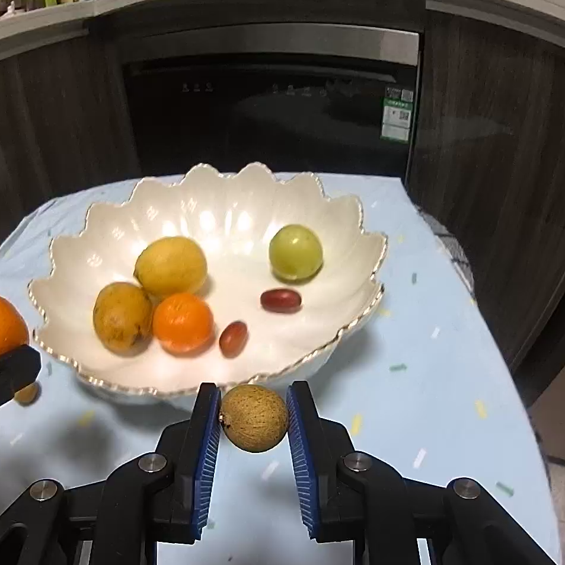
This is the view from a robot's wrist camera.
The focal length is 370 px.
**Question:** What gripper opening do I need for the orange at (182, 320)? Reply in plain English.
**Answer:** To fit around the orange at (182, 320), the fingers should spread 0.043 metres.

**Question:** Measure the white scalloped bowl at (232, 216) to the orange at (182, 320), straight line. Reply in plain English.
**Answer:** Measured in 3D, the distance from the white scalloped bowl at (232, 216) to the orange at (182, 320) is 0.160 metres.

